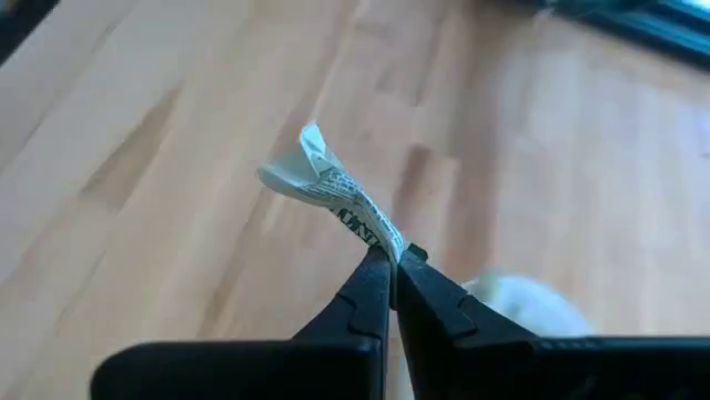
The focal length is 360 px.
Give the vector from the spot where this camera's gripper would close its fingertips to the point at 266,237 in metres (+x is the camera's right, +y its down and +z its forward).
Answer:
(-0.076, 0.006, 0.139)

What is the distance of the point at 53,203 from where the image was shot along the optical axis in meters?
0.23

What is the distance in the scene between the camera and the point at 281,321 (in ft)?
0.76

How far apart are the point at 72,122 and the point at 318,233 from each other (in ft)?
0.62

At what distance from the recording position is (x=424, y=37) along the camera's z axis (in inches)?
12.89

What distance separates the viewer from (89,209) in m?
0.23

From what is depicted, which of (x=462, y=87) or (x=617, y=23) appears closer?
(x=462, y=87)

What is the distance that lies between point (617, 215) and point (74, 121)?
428 mm

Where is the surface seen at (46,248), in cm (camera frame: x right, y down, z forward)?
(-19.8, 3.0, 22.3)

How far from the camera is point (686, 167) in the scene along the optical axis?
33.3 cm

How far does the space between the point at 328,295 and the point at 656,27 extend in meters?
0.41

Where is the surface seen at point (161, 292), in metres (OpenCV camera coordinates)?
(-0.127, 0.058, 0.227)

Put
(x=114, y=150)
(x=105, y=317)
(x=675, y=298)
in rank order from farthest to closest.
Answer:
(x=675, y=298) > (x=114, y=150) > (x=105, y=317)

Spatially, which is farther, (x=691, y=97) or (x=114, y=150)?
(x=691, y=97)

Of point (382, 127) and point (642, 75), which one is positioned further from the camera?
point (642, 75)

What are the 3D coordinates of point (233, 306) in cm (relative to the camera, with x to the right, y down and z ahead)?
(-8.3, 6.8, 23.1)

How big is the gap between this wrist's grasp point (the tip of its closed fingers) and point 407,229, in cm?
16.0

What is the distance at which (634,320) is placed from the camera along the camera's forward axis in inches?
10.84

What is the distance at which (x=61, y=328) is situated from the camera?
212mm

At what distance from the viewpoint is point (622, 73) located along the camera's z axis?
0.36 meters

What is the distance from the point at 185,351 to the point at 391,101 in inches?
11.21

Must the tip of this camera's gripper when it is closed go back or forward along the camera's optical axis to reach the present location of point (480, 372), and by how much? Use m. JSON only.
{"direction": "back", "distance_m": 0.061}

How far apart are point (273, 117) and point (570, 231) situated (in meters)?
0.25

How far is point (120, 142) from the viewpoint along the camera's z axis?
0.823 feet

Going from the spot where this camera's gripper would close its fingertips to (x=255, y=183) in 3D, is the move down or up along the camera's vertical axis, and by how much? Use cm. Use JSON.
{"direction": "up", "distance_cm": 3.1}

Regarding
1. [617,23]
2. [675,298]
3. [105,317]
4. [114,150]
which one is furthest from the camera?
[617,23]

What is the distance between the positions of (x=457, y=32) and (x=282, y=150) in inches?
8.00
